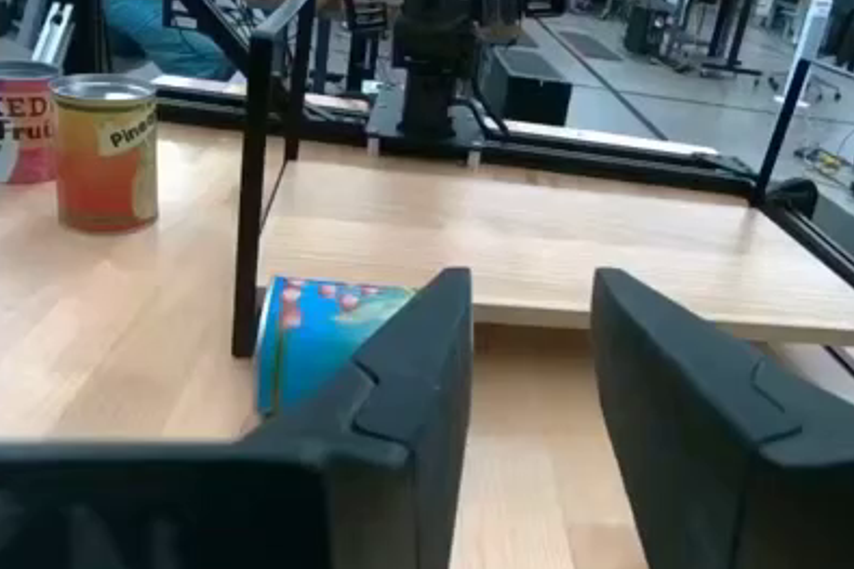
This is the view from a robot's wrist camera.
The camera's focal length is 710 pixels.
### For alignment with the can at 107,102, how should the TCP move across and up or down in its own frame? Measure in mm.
left 253 mm and down 50 mm

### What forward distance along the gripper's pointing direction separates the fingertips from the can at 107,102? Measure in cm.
35.4 cm

